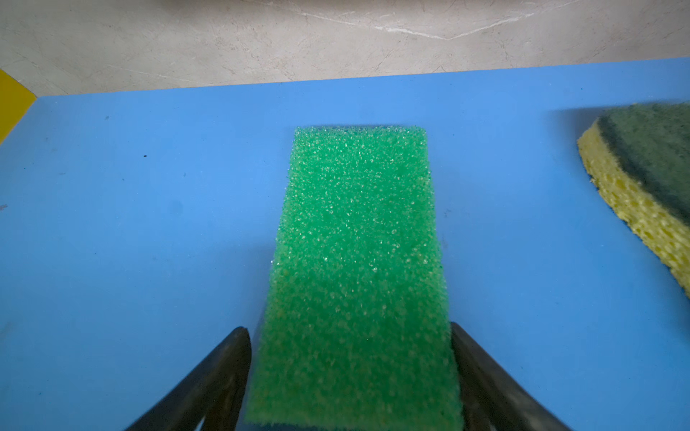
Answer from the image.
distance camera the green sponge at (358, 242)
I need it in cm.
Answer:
Maybe 10.4 centimetres.
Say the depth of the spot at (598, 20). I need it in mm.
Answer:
The spot at (598, 20) sits about 319 millimetres away.
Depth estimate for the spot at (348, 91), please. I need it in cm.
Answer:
The spot at (348, 91) sits about 16.7 centimetres away.
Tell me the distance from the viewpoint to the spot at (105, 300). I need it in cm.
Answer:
Depth: 11.4 centimetres.
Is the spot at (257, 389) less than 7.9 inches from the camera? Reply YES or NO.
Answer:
YES
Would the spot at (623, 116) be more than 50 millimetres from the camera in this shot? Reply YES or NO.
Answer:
YES
